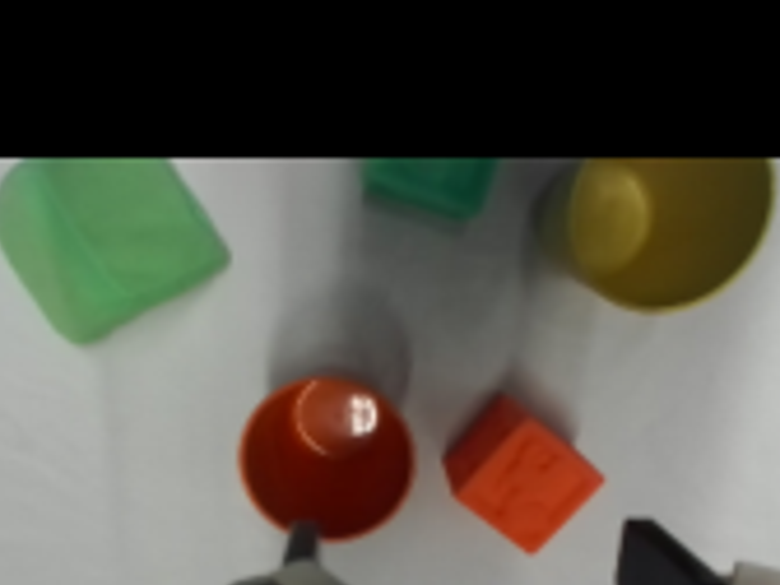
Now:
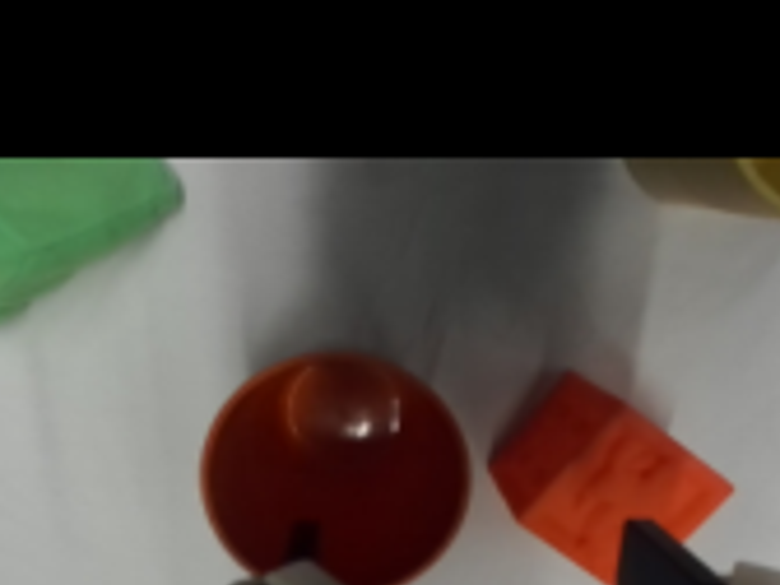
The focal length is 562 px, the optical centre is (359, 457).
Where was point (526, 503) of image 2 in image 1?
[461, 484]
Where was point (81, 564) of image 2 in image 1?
[135, 522]
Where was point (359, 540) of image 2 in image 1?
[343, 506]
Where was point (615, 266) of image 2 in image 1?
[536, 319]
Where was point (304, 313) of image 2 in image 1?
[311, 343]
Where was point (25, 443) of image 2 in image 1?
[101, 429]
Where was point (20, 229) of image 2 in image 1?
[123, 284]
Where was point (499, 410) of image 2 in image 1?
[451, 419]
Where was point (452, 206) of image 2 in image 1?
[420, 273]
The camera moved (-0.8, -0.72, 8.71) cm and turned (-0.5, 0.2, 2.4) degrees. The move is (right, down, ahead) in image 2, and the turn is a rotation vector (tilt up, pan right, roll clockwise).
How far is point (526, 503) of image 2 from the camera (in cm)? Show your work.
In image 1: (461, 484)
Lens distortion: small
With the camera's turn undone = (461, 484) rotated by (0.5, -0.2, -2.4) degrees = (460, 475)
Parallax in x = 460 - 526 = -66 px
Pixels from centre = 460 - 359 = 101 px
Depth = (focal length · move right - pixels from centre · move ahead) / parallax = (562 · (-0.8) - 101 · 8.71) / (-66) = (-449.6 - 879.71) / (-66) = -1329.31 / (-66) = 20.1 cm
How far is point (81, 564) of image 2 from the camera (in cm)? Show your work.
In image 1: (135, 522)
Lens distortion: small
With the camera's turn undone = (135, 522) rotated by (0.5, -0.2, -2.4) degrees = (136, 526)
Parallax in x = 136 - 81 = 55 px
Pixels from centre = 136 - 359 = -223 px
Depth = (focal length · move right - pixels from centre · move ahead) / parallax = (562 · (-0.8) - (-223) · 8.71) / 55 = (-449.6 - (-1942.33)) / 55 = 1492.73 / 55 = 27.1 cm
